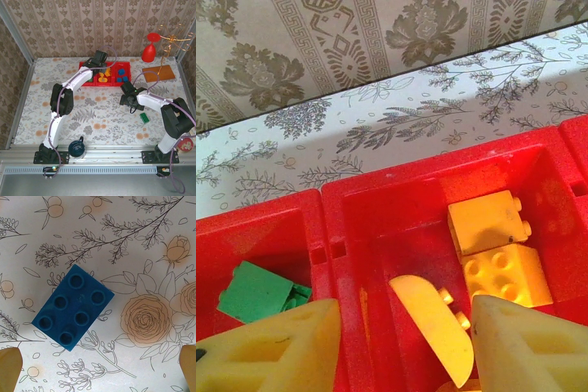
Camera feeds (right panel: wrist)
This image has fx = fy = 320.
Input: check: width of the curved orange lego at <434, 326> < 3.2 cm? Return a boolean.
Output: True
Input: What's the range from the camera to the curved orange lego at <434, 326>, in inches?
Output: 6.6
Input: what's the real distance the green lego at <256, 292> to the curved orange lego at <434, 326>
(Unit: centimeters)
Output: 10.6
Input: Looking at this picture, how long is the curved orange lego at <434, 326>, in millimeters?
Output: 56
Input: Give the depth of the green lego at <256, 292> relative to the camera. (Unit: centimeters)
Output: 18.7
